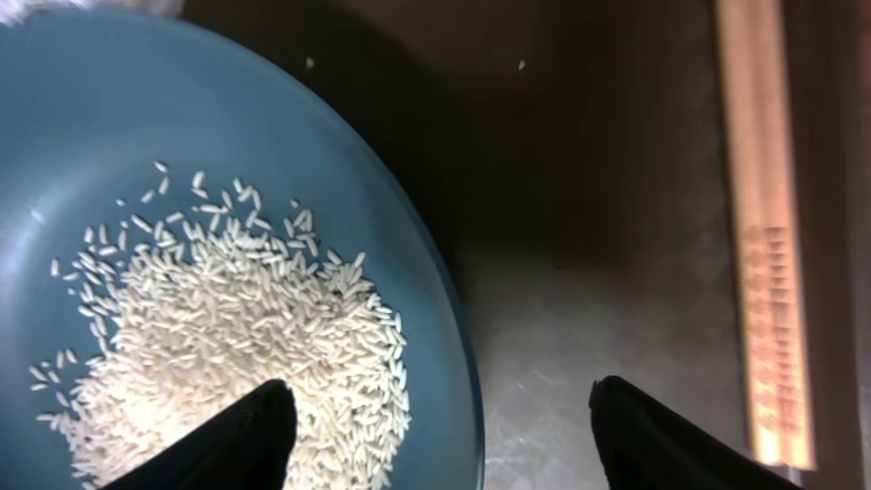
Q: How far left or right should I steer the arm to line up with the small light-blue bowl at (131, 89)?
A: 8.5 cm left
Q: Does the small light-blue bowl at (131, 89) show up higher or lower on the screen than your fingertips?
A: higher
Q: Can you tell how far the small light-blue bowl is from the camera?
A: 12.1 cm
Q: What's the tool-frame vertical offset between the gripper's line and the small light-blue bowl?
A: 5.8 cm up
